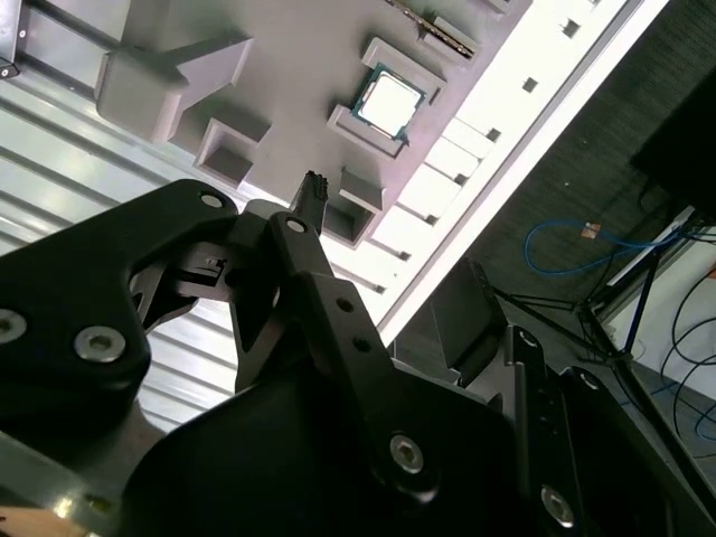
Determine whether the spot at pixel <142, 361> or the spot at pixel <185, 180> is closer to the camera. the spot at pixel <142, 361>
Give me the depth of the spot at pixel <332, 281>. 3.8 inches
For this image, determine the depth of the spot at pixel <454, 510>. 2.6 inches
does the spot at pixel <568, 470> sit further than 1.6 inches away from the lens yes
